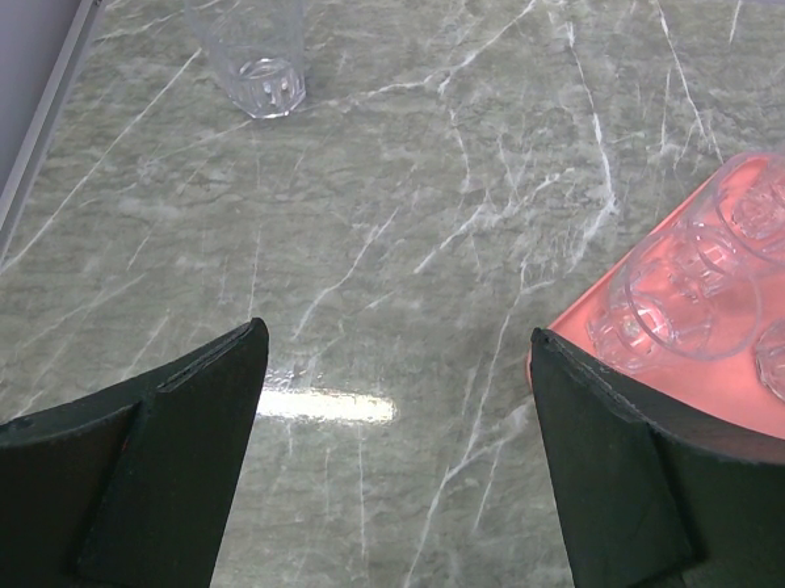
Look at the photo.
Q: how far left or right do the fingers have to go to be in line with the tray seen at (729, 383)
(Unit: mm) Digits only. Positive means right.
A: 235
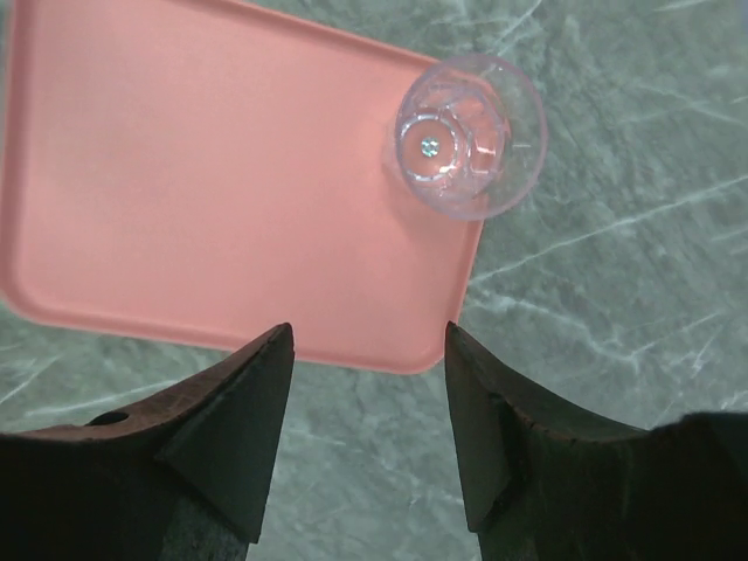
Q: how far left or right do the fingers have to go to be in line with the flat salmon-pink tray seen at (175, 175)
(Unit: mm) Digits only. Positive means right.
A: -131
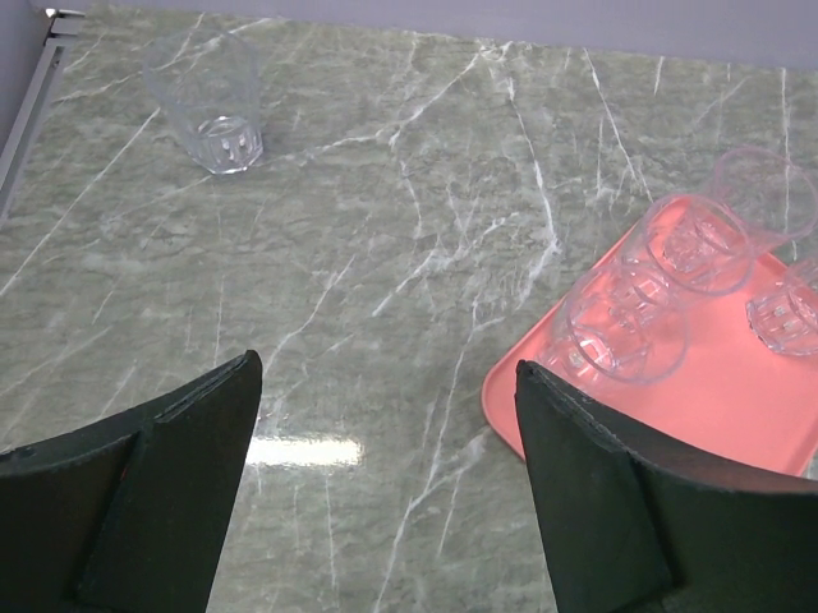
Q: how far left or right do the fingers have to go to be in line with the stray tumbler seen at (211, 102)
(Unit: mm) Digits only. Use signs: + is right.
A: -187
